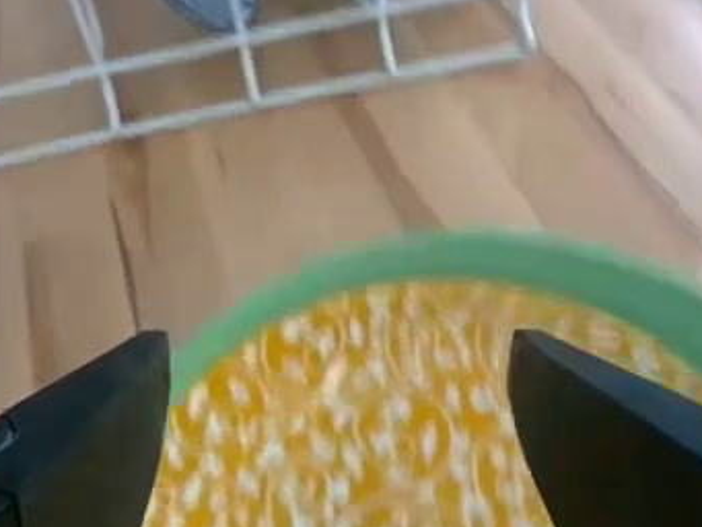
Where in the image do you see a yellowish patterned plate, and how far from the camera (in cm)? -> x=404, y=435, 23.3 cm
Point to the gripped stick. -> I can't find the gripped stick in this picture.
